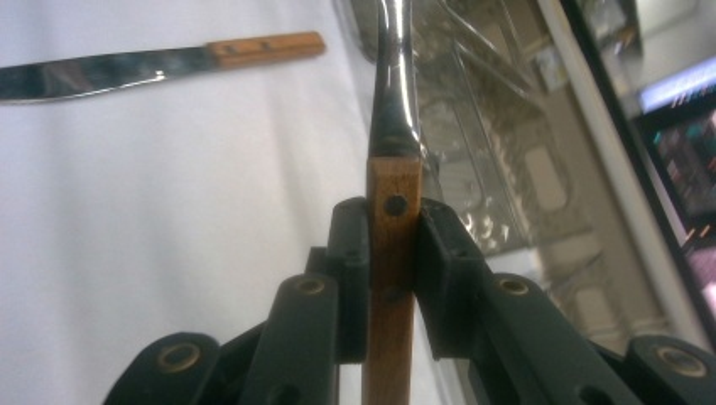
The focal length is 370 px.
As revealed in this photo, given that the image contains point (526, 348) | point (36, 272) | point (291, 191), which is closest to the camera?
point (526, 348)

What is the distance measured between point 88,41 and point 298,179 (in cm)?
11.1

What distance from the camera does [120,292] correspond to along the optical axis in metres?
0.129

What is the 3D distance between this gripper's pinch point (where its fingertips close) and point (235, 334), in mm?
89

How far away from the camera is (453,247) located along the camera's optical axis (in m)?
0.076

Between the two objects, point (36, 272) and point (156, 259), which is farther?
point (156, 259)

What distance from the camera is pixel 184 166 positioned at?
0.162 metres

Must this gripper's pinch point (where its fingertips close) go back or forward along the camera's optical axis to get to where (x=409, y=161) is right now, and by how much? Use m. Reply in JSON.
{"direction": "back", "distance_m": 0.021}

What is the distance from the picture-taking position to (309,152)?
22.7 cm

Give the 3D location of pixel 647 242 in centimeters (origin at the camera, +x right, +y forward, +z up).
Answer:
(101.3, 127.1, -13.9)

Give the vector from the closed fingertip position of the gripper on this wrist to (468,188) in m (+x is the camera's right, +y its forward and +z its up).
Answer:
(0.067, 0.139, 0.016)

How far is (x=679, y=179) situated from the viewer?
137.9 cm

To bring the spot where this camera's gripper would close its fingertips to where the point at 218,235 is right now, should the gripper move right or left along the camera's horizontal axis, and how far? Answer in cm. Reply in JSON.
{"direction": "left", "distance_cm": 7.1}

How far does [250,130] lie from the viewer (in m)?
0.197

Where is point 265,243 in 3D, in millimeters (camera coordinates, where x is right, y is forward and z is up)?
(-45, 181, -20)

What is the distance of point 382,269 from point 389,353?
0.023 m

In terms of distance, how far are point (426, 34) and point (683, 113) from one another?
1.563 m

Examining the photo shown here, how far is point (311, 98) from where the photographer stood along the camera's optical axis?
245 millimetres

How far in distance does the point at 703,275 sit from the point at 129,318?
6.063 ft

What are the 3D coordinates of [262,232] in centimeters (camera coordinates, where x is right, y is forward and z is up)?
(-4.7, 18.2, -1.5)

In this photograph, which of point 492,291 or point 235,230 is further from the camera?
point 235,230

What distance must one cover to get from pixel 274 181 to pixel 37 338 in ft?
0.376

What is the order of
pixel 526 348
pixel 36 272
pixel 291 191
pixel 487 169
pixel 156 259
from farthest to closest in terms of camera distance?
pixel 487 169 → pixel 291 191 → pixel 156 259 → pixel 36 272 → pixel 526 348

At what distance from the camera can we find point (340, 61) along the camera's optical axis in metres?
0.286

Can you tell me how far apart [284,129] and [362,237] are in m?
0.149

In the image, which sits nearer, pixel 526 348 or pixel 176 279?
pixel 526 348

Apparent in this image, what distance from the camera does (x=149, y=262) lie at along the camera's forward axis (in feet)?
0.456
